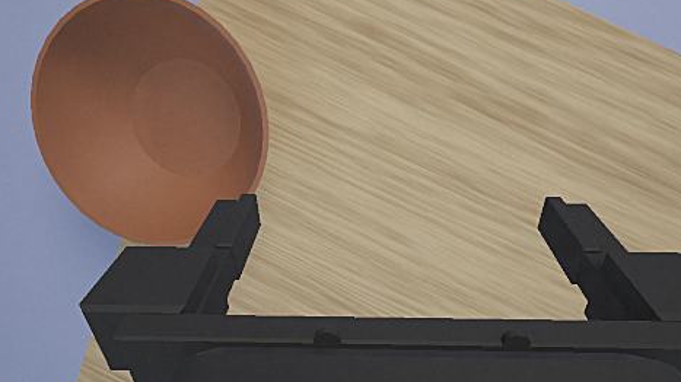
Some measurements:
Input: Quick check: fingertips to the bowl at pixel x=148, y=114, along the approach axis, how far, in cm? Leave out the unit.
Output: 12
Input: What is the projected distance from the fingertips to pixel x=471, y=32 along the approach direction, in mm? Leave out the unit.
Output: 115
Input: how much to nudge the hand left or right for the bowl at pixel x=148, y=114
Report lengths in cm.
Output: left: 14
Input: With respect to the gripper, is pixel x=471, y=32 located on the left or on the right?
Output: right
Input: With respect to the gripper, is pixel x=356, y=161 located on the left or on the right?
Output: left
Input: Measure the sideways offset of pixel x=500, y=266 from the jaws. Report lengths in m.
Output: right: 0.07
